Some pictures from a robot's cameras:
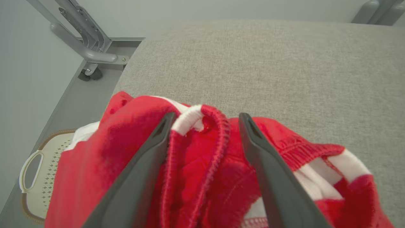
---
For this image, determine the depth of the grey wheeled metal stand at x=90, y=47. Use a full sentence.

The grey wheeled metal stand at x=90, y=47 lies at roughly 26.3 inches from the camera.

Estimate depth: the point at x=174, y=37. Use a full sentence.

The distance between the camera and the point at x=174, y=37 comes out to 10.7 inches.

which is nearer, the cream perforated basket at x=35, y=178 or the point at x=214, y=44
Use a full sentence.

Comparing the cream perforated basket at x=35, y=178 with the point at x=214, y=44, the nearer to the camera is the point at x=214, y=44.

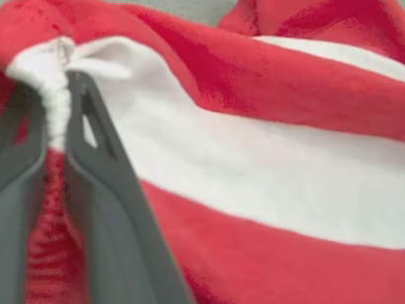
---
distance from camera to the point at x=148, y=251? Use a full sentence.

From the lens, the point at x=148, y=251 is about 2.7 inches away.

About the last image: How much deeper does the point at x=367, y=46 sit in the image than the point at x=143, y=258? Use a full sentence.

Depth-wise, the point at x=367, y=46 exceeds the point at x=143, y=258 by 8.2 inches.

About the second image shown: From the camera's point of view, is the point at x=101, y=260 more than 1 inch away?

Yes

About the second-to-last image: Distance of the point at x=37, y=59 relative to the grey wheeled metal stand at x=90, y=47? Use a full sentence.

Measured in 3D, the distance from the grey wheeled metal stand at x=90, y=47 to the point at x=37, y=59 is 8.4 inches.

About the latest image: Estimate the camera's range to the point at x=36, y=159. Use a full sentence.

The point at x=36, y=159 lies at roughly 2.9 inches from the camera.

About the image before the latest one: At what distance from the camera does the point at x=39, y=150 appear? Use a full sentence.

Looking through the camera, the point at x=39, y=150 is about 18.2 inches away.

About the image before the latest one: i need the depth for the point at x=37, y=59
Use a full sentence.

The image puts the point at x=37, y=59 at a depth of 19.6 inches.

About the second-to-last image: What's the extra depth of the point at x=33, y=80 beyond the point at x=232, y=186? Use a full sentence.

Along the optical axis, the point at x=33, y=80 is offset behind the point at x=232, y=186 by 16.1 inches.

